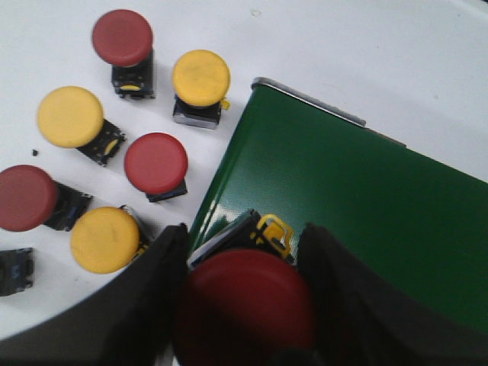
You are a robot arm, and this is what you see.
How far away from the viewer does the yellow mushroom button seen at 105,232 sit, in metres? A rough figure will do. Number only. 0.22
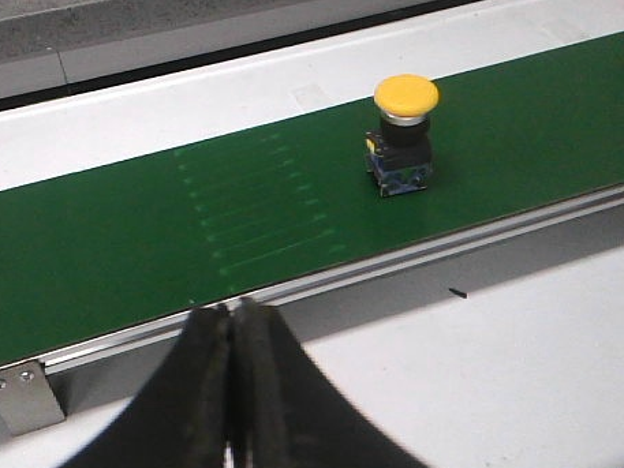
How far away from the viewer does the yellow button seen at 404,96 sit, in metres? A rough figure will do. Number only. 0.41
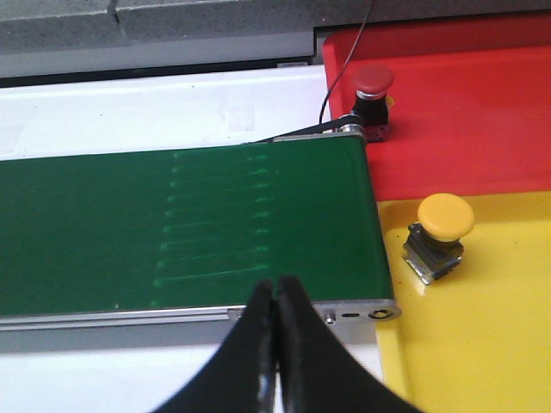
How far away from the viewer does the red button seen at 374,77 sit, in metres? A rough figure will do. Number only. 0.39
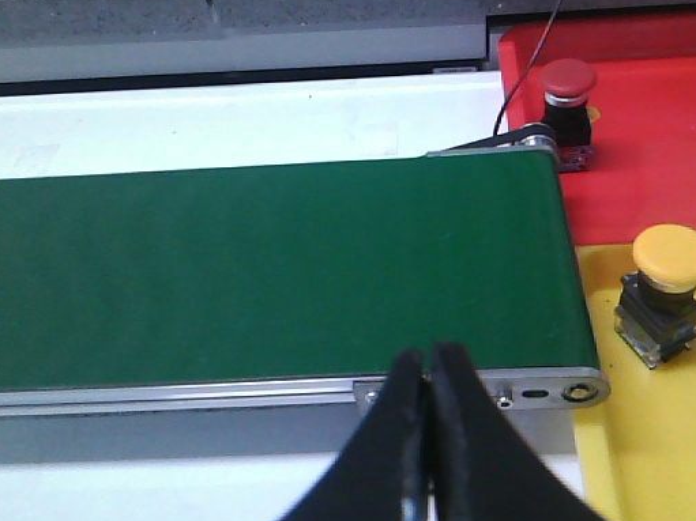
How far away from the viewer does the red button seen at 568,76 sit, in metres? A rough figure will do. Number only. 0.44
